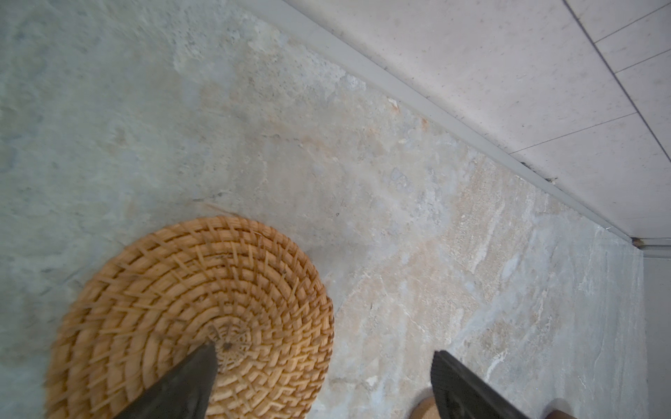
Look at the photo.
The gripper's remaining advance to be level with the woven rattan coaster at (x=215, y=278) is 1.8 cm.
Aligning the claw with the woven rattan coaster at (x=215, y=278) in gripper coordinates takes 4.5 cm left and 2.4 cm up.
